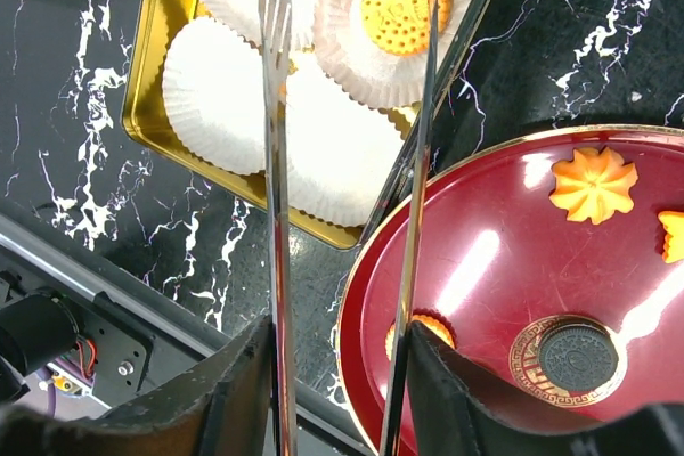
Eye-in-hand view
**Horizontally in the photo, is the path from the gold tin seen at (167, 9) to the red plate seen at (504, 260) to the right or to the left?**
Right

**For the orange cookie seen at (595, 182) to end up at the gold tin seen at (167, 9), does it shift right or left?**
Left

**If the orange cookie seen at (595, 182) were slid to the red plate seen at (504, 260), which way would it move in the image, down or up?**
Down

**Assuming the gold tin seen at (167, 9) stays put, should the red plate seen at (504, 260) be carried down or up in the picture to reach it?**
Up

